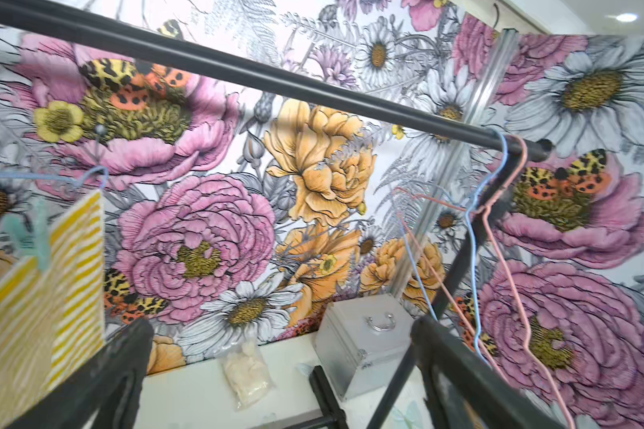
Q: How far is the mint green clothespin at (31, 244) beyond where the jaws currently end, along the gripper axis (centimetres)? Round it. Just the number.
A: 14
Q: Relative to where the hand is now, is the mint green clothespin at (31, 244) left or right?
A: left
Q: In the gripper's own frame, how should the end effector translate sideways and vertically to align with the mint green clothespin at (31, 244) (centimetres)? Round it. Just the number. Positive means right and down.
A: (-24, 8)
